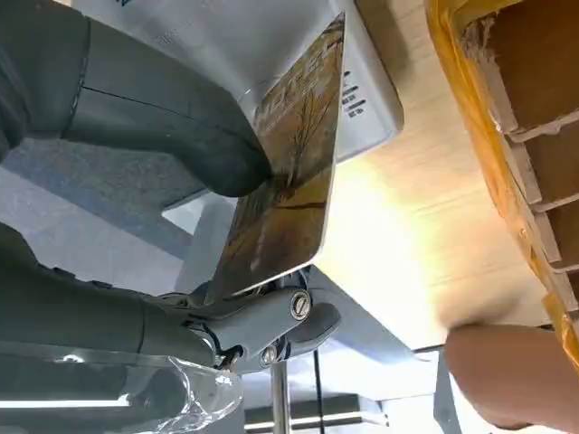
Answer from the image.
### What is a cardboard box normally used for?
A cardboard box is normally used for storing or transporting items.

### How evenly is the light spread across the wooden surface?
The light is uneven, with a bright, overexposed patch on part of the wood.

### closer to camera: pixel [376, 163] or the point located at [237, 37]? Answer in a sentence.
Of the point located at [237, 37] and pixel [376, 163], the one nearer the lens is the point located at [237, 37].

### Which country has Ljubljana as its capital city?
Ljubljana is the capital city of Slovenia.

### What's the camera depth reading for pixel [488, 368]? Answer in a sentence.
The camera sees pixel [488, 368] at a depth of 45.1 cm.

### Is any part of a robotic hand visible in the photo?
Yes, it is.

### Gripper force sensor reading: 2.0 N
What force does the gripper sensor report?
2.0 N

